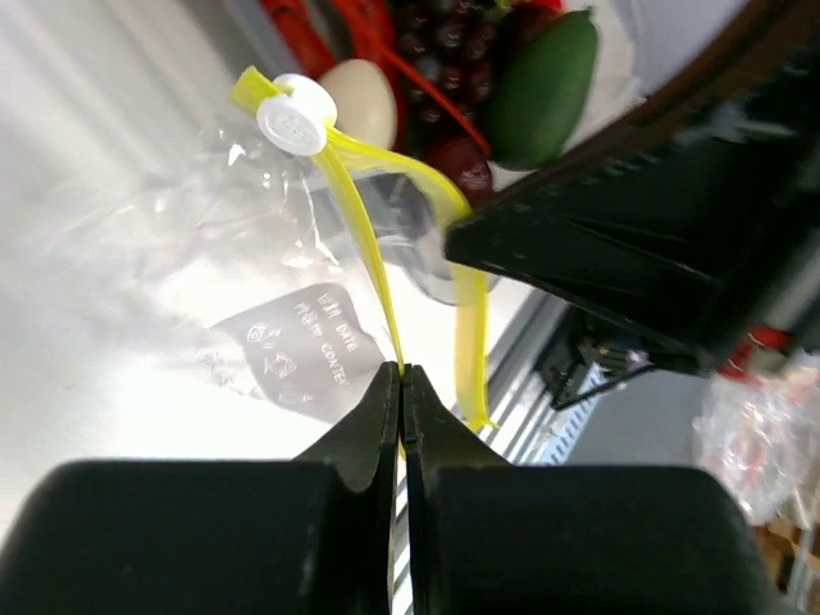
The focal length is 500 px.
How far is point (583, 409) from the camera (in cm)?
52.4
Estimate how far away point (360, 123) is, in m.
0.26
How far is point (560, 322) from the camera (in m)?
0.48
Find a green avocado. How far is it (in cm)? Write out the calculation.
Pixel: (533, 109)
Endpoints: (509, 68), (582, 108)
Size in the image = √((582 - 509)² + (108 - 68)²) = 83 px
Real size ≈ 5.1 cm
Distance = focal length × real size / size in the image = 500 × 5.1 / 83 = 30.7 cm
